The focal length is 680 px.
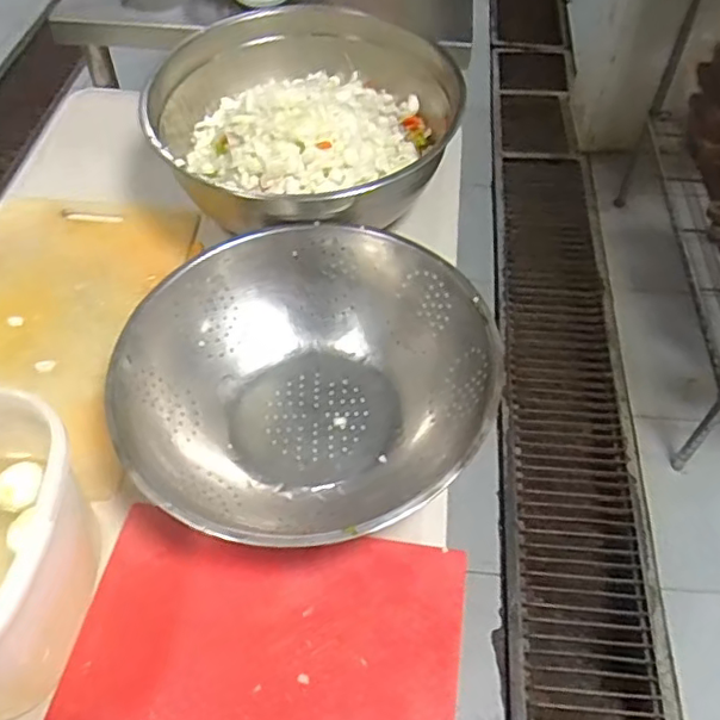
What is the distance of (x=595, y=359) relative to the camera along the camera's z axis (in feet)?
5.566

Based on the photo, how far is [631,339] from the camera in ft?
5.774

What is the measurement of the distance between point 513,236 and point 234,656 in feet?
5.612

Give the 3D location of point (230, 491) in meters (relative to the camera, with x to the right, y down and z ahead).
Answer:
(-0.118, 0.120, 0.617)

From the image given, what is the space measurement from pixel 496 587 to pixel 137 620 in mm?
911

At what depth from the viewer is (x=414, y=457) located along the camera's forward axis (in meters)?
0.636

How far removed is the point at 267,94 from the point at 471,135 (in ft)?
5.202

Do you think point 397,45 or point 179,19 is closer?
point 397,45

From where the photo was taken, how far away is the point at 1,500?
0.552m

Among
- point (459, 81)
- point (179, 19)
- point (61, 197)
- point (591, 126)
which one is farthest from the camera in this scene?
point (591, 126)

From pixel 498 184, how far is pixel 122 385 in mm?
1761

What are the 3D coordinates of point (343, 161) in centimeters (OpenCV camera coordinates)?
(-1.8, -22.8, 77.6)

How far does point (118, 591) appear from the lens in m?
0.577

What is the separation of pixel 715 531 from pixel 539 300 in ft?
2.277

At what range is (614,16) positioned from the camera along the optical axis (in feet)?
6.782

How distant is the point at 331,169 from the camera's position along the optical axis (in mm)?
773

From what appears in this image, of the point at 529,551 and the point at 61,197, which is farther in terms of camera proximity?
the point at 529,551

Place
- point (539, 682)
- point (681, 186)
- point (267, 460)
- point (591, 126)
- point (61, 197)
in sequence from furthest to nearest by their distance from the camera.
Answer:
point (591, 126) > point (681, 186) > point (539, 682) > point (61, 197) > point (267, 460)

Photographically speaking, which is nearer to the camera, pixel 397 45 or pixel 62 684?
pixel 62 684

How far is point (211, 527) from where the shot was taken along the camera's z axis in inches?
20.60

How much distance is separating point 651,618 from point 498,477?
396mm

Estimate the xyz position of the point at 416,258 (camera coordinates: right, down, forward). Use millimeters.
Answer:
(58, -105, 698)

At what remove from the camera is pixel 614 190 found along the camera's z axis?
84.02 inches
